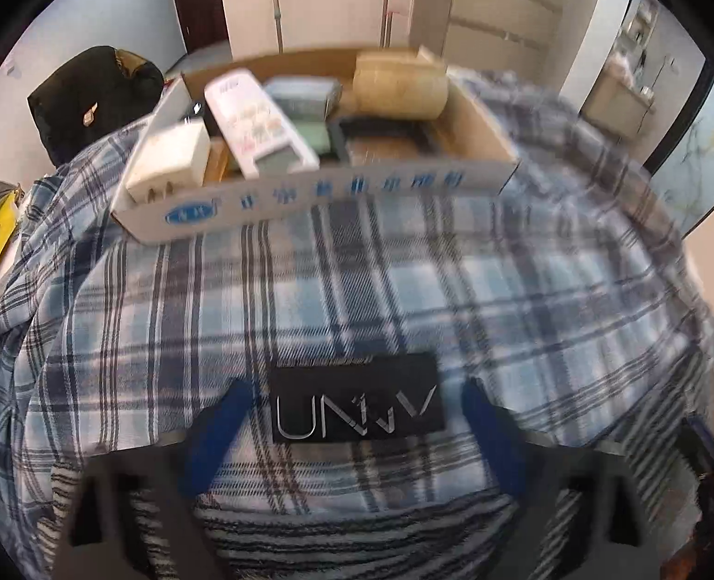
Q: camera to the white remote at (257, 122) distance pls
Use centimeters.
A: 15.2
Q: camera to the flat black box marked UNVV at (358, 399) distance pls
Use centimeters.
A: 10.2
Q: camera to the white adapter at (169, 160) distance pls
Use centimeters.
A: 12.0
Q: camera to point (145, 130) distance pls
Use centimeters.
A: 13.5
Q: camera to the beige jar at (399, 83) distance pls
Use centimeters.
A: 15.3
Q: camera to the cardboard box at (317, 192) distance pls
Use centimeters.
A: 13.9
